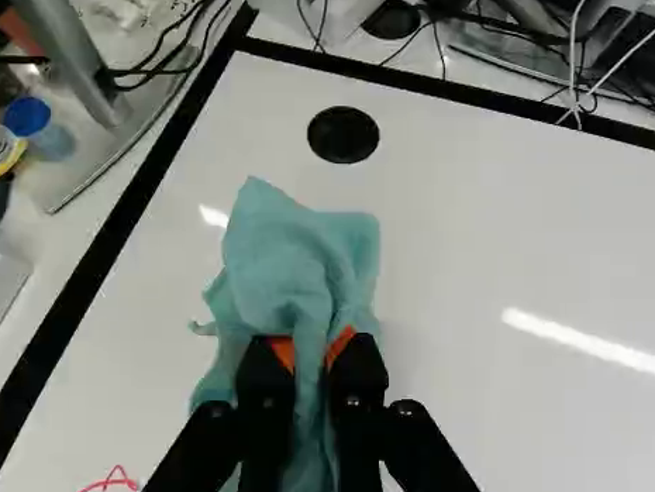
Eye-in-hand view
**Next: depth of the point at (13, 78) minus depth of the point at (434, 230). Round it. Say it as you would aloud.**
Eleven centimetres

**What's the depth of the dark round cap at (344, 136) in this frame? Round it. Say it as you would aloud.**
Forty-three centimetres

**I need to know which of the point at (581, 83) and the point at (86, 42) is farther from the camera.**
The point at (581, 83)

**Could you work out the distance between the point at (617, 237) and the point at (300, 10)? Round it. Say it as you would aloud.**
Forty-seven centimetres

**Along the viewing direction, how far away is the point at (396, 107)? Round it. Say it as you would aloud.**
Forty-five centimetres

